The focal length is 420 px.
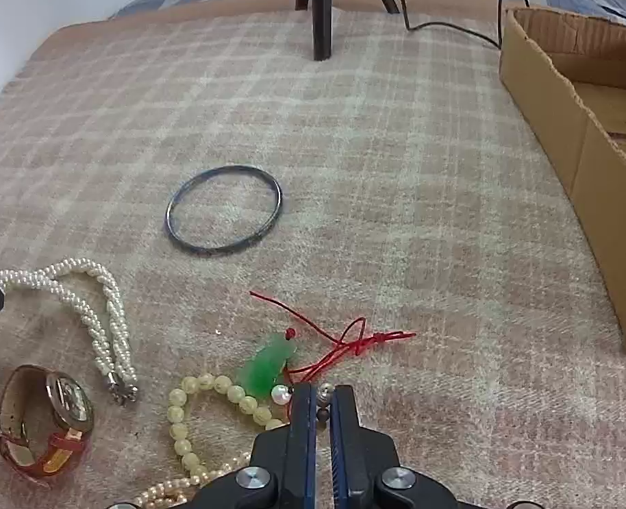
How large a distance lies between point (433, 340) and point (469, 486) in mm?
65

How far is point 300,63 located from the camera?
1.129 ft

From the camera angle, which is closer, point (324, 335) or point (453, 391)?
point (453, 391)

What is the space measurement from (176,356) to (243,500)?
131 millimetres

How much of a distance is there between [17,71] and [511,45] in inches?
26.12

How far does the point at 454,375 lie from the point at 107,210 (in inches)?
9.12

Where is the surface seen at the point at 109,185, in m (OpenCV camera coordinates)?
(-0.145, -0.051, 0.274)

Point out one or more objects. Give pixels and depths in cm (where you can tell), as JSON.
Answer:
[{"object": "green jade pendant", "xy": [268, 362], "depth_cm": 17.8}, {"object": "yellow bead bracelet", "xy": [192, 425]}, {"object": "dark bangle", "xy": [224, 211]}]

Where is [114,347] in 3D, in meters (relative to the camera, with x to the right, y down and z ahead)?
(-0.099, 0.045, 0.189)

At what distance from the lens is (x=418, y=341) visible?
17.7cm

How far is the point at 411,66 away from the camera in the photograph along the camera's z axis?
0.321 m

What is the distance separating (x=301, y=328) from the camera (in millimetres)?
189

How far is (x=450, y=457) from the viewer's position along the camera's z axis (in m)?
0.145

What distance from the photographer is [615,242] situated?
163mm

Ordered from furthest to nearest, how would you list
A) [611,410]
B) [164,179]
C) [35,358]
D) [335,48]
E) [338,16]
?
[338,16]
[335,48]
[164,179]
[35,358]
[611,410]

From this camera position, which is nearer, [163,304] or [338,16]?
[163,304]

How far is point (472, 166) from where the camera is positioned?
0.239 metres

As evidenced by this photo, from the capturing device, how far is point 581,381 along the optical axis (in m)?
0.153
